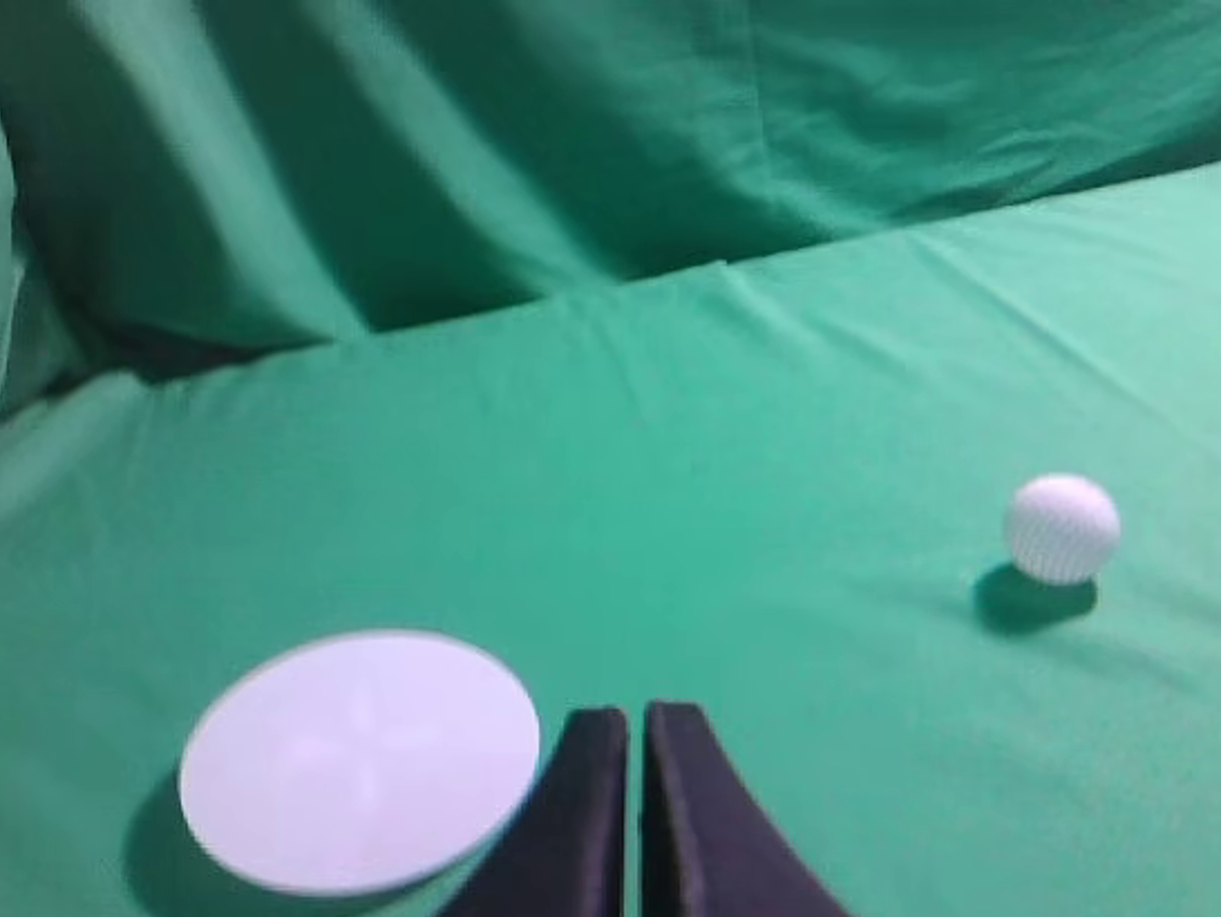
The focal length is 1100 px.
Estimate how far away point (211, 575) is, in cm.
49.6
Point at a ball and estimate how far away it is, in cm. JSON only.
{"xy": [1065, 528], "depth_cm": 39.3}
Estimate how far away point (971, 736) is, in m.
0.356
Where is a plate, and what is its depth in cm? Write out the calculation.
Pixel: (361, 759)
Endpoints: (179, 798), (537, 727)
Size in pixels = √((537 - 179)² + (798 - 727)²) = 365 px
Actual size ≈ 11.7 cm
Depth = focal length × actual size / size in pixels = 1100 × 11.7 / 365 = 35.3 cm
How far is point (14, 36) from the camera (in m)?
0.590
